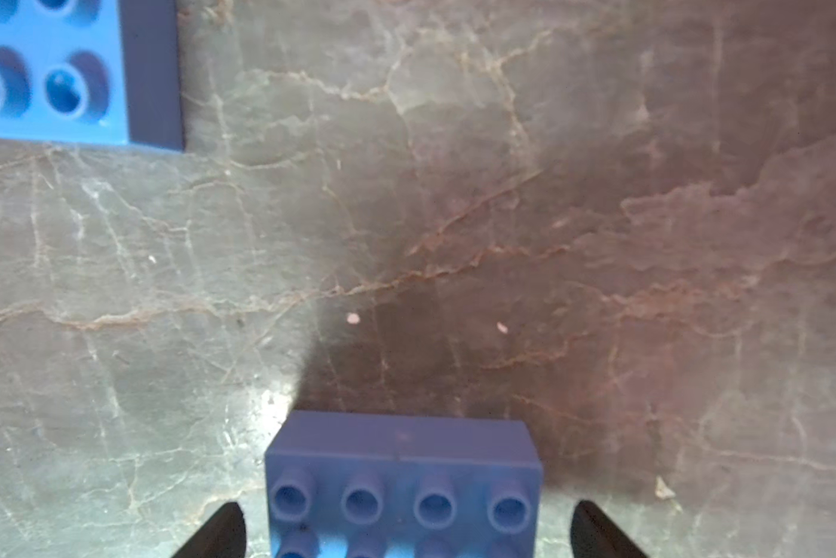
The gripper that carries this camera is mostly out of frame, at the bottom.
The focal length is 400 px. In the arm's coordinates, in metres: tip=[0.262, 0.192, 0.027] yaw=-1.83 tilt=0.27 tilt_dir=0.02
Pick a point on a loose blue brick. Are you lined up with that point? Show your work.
Loose blue brick: at (400, 494)
Where the gripper would land: (410, 529)
Offset right in the picture ≈ -0.002 m
Offset up in the picture ≈ 0.011 m
Picture right, in the arm's axes = (cos(yaw), sin(yaw)) = (cos(-1.83), sin(-1.83)) = (-0.256, -0.967)
Picture up, in the arm's axes = (-sin(yaw), cos(yaw)) = (0.967, -0.256)
Move = offset right × picture right + offset up × picture up = -0.002 × (-0.256, -0.967) + 0.011 × (0.967, -0.256) = (0.011, -0.001) m
Target = tip + move = (0.262, 0.192) + (0.011, -0.001) = (0.273, 0.191) m
Distance to move = √(0.011² + (-0.001)²) = 0.011 m
Lined up (within 0.02 m)? 0.011 < 0.02, so yes
